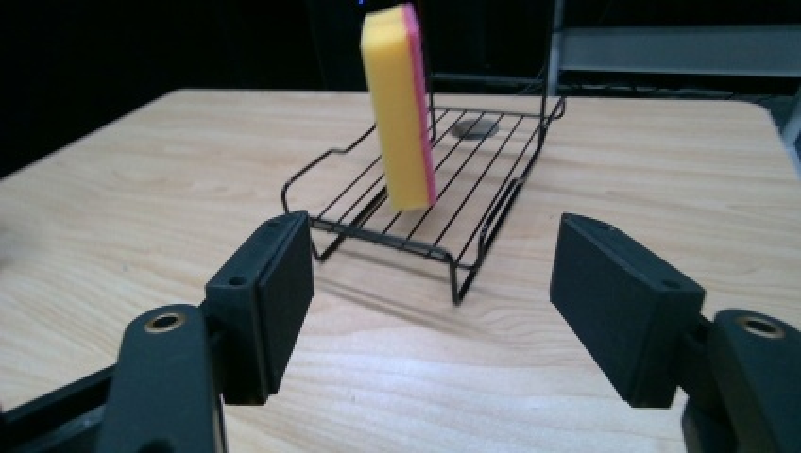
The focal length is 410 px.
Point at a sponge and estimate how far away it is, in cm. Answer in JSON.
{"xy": [390, 31], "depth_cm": 21.4}
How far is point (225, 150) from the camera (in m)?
0.480
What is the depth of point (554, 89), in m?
1.510
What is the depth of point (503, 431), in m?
0.189
